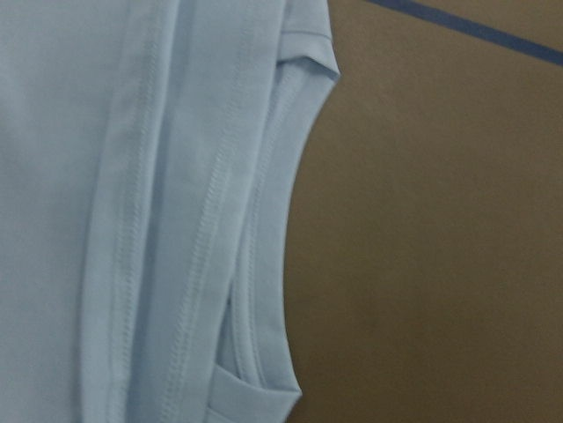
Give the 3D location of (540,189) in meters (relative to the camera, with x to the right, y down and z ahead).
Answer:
(0.147, -0.012, 0.232)

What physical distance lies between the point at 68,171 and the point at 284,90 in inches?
4.46

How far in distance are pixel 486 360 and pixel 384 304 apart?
0.060 metres

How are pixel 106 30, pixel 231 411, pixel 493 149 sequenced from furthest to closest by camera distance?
pixel 493 149 → pixel 106 30 → pixel 231 411

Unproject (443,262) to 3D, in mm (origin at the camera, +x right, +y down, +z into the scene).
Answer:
(84, 27, 212)

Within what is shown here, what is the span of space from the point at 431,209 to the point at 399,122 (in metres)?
0.051

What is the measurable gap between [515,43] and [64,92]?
0.846ft

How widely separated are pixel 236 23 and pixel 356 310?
0.162 meters

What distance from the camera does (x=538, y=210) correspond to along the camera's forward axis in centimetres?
22.9

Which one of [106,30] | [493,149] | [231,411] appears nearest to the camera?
[231,411]

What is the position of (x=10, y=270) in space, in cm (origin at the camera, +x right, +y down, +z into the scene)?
(-11.7, 2.6, 17.5)

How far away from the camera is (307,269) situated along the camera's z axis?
19.9cm

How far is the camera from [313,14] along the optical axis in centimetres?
22.6

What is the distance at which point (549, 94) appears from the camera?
246 mm

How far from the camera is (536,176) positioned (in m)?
0.233

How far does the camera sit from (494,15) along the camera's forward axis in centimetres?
25.2

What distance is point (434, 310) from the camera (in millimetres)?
206

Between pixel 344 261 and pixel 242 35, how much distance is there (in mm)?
130

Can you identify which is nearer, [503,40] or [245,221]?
[245,221]

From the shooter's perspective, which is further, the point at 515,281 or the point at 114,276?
the point at 515,281

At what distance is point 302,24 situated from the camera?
0.225m

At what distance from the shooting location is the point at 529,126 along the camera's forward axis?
239 mm

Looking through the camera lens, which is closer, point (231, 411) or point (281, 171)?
point (231, 411)
